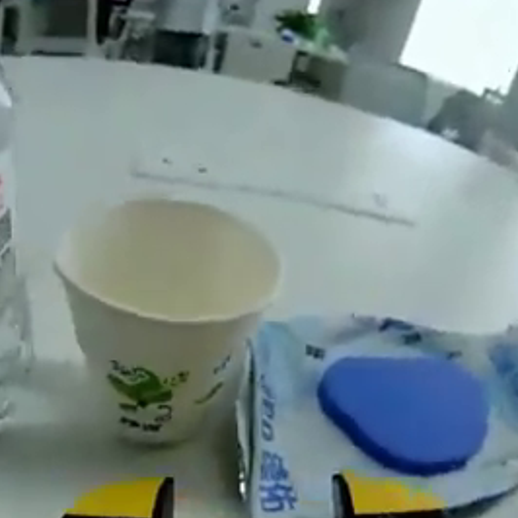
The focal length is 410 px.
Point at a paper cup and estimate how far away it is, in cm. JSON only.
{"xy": [170, 279], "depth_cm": 16.3}
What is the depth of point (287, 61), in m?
2.727
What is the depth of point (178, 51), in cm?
232.6
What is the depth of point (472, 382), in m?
0.224
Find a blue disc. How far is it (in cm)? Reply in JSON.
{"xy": [413, 411], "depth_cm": 19.6}
